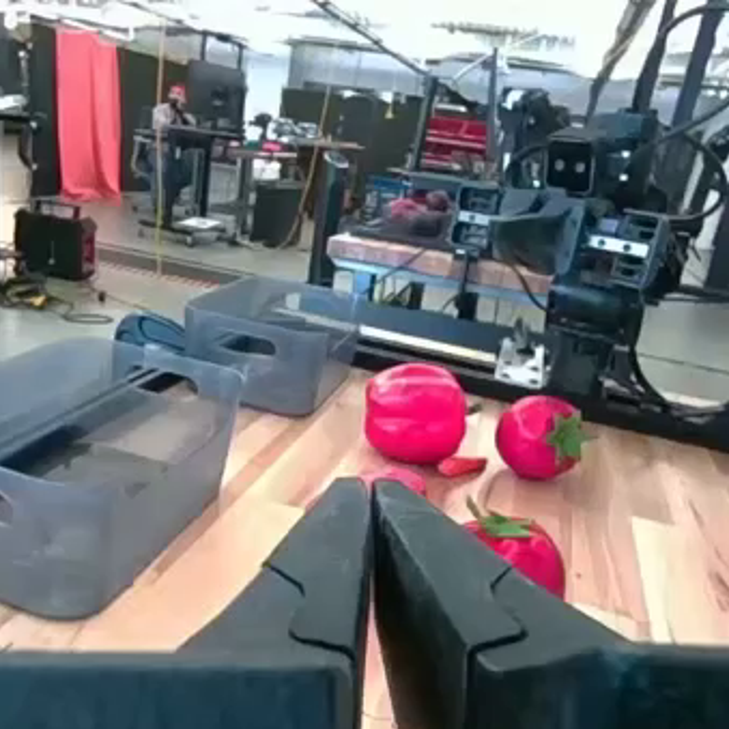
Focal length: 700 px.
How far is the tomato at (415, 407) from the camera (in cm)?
55.9
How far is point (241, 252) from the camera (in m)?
4.88
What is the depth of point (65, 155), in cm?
462.5
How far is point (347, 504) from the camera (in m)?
0.09
